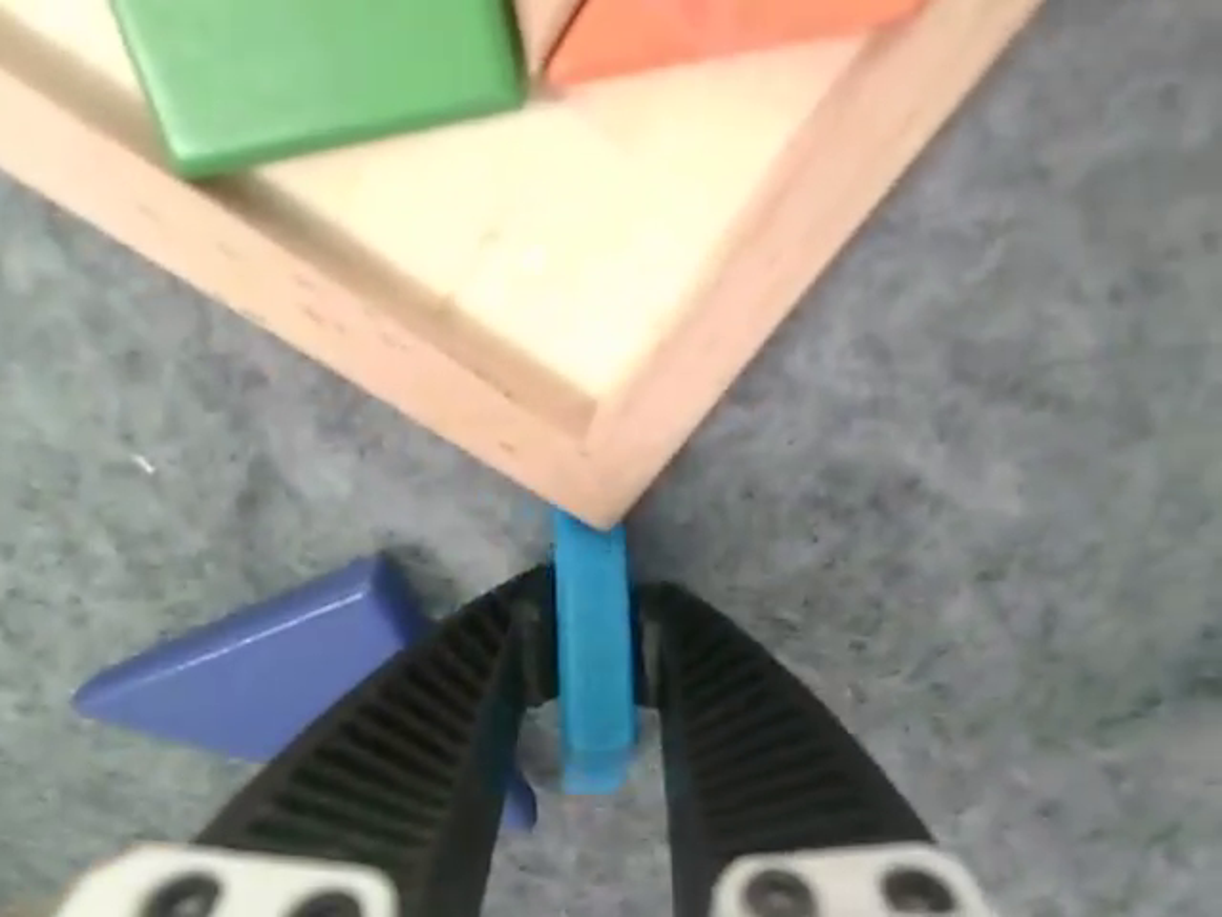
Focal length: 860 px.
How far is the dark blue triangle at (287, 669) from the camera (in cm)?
12.2
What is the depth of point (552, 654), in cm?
11.1
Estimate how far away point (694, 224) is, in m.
0.095
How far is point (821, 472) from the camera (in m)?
0.111
